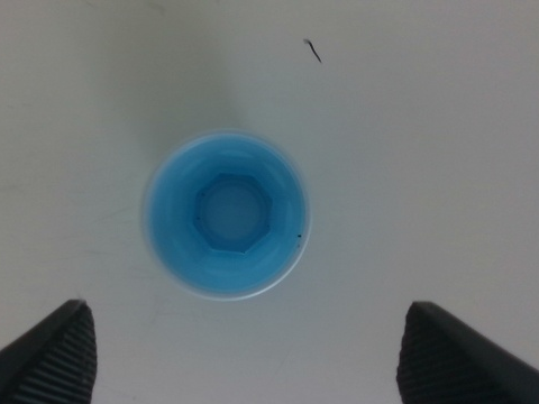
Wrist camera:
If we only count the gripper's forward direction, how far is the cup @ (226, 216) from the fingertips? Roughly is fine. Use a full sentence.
The along-axis distance from the fingertips to the cup @ (226, 216) works out to 18 cm.
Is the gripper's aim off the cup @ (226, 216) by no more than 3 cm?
no
